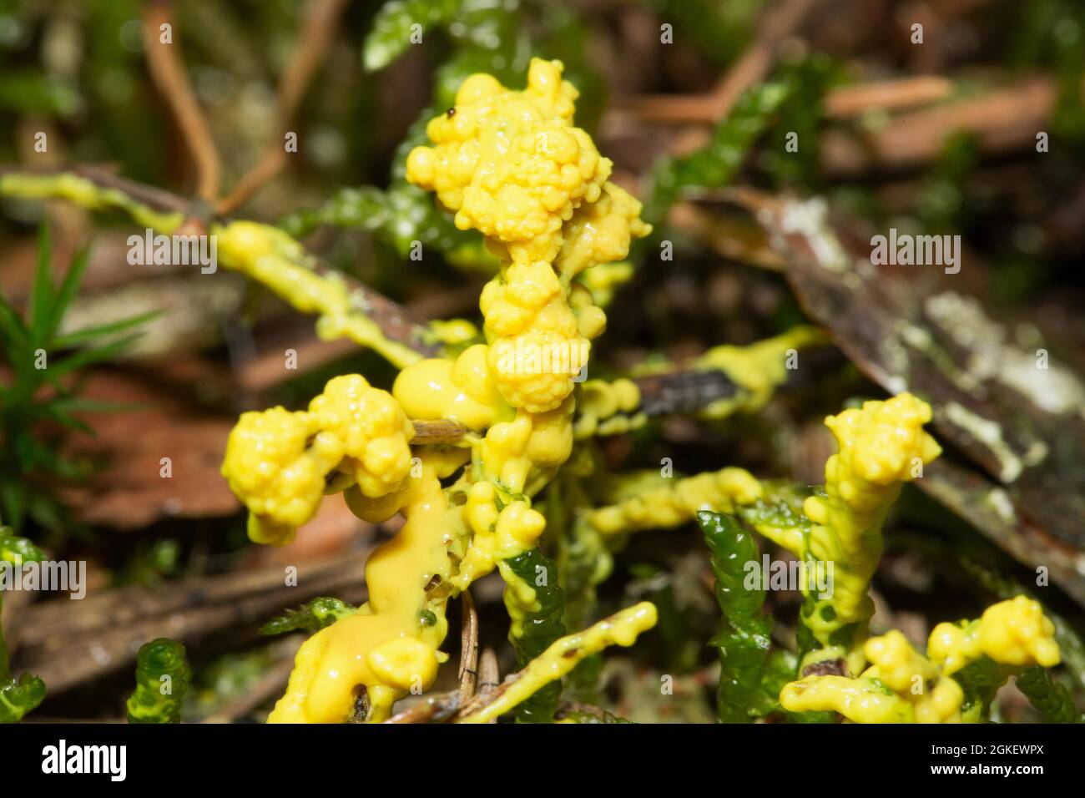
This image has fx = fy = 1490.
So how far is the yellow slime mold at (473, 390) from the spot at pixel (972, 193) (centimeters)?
5.1
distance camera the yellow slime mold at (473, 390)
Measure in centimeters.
5.8
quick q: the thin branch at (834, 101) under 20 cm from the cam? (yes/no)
Yes.
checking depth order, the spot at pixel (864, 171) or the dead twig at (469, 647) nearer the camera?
dead twig at (469, 647)
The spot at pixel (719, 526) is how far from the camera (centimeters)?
5.8
